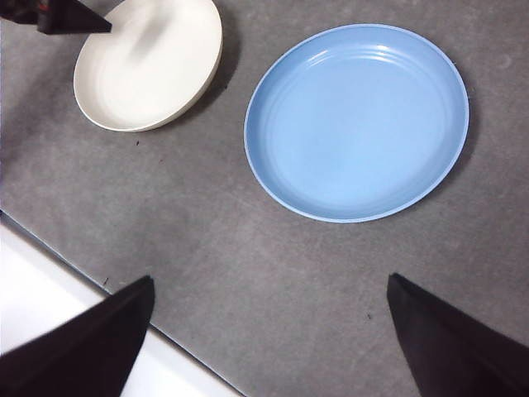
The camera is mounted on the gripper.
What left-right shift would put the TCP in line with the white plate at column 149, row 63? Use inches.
Left: 5.9 in.
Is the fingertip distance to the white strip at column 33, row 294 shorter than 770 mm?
Yes.
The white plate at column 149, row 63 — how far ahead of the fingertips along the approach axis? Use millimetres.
384 mm.
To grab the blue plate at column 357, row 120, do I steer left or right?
Right.
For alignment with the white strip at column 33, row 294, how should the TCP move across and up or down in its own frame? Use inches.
Left: 10.2 in / down: 6.9 in.
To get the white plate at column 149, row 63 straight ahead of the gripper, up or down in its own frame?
Up.
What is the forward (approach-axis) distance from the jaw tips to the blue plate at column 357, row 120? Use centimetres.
25.7 cm.
